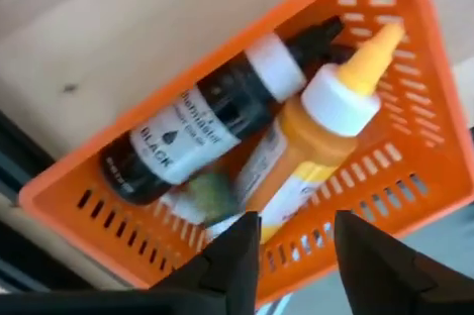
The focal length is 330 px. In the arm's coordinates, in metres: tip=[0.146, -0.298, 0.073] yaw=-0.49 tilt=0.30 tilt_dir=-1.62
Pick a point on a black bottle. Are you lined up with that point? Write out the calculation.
Black bottle: pixel (191, 131)
Spot straight below the gripper: (277, 161)
Gap right in the picture ≈ -0.035 m
Gap up in the picture ≈ 0.011 m
Picture right, in the arm's axes = (cos(yaw), sin(yaw)) = (cos(-0.49), sin(-0.49)) = (0.882, -0.471)
Picture up, in the arm's axes = (-sin(yaw), cos(yaw)) = (0.471, 0.882)
Move = gap right * picture right + gap up * picture up = -0.035 * (0.882, -0.471) + 0.011 * (0.471, 0.882) = (-0.026, 0.026) m
Goal = tip + move = (0.146, -0.298) + (-0.026, 0.026) = (0.120, -0.272) m
Length of the move = sqrt((-0.026)^2 + 0.026^2) = 0.037 m
Lined up (within 0.02 m)? 0.037 >= 0.02, so no
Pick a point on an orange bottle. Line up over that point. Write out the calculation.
Orange bottle: pixel (312, 140)
Spot straight below the gripper: (277, 161)
Gap right in the picture ≈ 0.013 m
Gap up in the picture ≈ 0.012 m
Picture right, in the arm's axes = (cos(yaw), sin(yaw)) = (cos(-0.49), sin(-0.49)) = (0.882, -0.471)
Picture up, in the arm's axes = (-sin(yaw), cos(yaw)) = (0.471, 0.882)
Move = gap right * picture right + gap up * picture up = 0.013 * (0.882, -0.471) + 0.012 * (0.471, 0.882) = (0.017, 0.004) m
Goal = tip + move = (0.146, -0.298) + (0.017, 0.004) = (0.163, -0.294) m
Length of the move = sqrt(0.017^2 + 0.004^2) = 0.017 m
Lined up before the move (within 0.02 m)? 0.017 < 0.02, so yes
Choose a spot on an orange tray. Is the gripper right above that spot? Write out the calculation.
Orange tray: pixel (435, 111)
Spot straight below the gripper: (277, 161)
Gap right in the picture ≈ 0.062 m
Gap up in the picture ≈ 0.020 m
Picture right, in the arm's axes = (cos(yaw), sin(yaw)) = (cos(-0.49), sin(-0.49)) = (0.882, -0.471)
Picture up, in the arm's axes = (-sin(yaw), cos(yaw)) = (0.471, 0.882)
Move = gap right * picture right + gap up * picture up = 0.062 * (0.882, -0.471) + 0.020 * (0.471, 0.882) = (0.064, -0.012) m
Goal = tip + move = (0.146, -0.298) + (0.064, -0.012) = (0.210, -0.310) m
Length of the move = sqrt(0.064^2 + (-0.012)^2) = 0.065 m
Lined up (within 0.02 m)? 0.065 >= 0.02, so no
